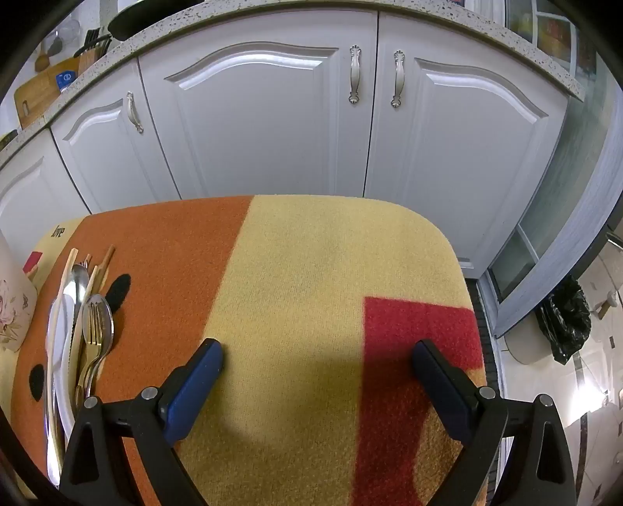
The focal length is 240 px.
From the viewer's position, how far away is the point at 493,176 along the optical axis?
383 mm

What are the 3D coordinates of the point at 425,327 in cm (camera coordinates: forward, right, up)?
(12.1, 6.2, -2.9)

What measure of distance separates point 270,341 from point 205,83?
44.8cm

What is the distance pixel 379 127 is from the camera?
355 mm

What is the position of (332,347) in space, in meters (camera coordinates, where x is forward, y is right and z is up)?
(0.116, 0.010, -0.036)

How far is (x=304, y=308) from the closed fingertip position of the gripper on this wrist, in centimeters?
2.0

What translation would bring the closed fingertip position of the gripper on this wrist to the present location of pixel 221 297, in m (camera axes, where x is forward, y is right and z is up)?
(0.005, -0.055, 0.024)

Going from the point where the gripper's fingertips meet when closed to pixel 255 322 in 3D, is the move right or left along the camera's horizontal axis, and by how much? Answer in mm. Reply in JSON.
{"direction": "left", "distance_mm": 32}

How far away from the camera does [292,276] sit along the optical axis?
0.143 metres

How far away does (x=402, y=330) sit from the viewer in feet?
0.396

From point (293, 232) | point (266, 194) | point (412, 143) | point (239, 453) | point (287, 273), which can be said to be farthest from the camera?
point (266, 194)

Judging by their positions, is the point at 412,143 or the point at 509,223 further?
the point at 509,223

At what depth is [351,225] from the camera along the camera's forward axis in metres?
0.167

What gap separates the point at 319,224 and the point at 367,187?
348 mm

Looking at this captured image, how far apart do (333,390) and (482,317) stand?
0.815 metres

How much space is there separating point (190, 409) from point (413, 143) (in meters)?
0.482

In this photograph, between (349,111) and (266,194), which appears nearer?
(349,111)

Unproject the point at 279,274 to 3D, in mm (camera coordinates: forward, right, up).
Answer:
(144, -20, 1)

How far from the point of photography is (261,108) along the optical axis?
0.341 meters

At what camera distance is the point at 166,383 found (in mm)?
72

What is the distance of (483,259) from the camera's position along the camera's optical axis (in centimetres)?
61.5

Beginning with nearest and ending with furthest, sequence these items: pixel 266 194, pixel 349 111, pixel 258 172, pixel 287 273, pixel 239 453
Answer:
pixel 239 453, pixel 287 273, pixel 349 111, pixel 258 172, pixel 266 194

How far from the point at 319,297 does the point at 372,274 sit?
0.117ft

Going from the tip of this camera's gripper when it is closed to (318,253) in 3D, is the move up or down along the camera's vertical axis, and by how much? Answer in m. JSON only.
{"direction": "up", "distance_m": 0.051}

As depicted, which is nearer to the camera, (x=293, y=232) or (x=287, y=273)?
(x=287, y=273)

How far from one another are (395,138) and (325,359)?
1.357ft

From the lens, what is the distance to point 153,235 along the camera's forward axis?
17.1 cm
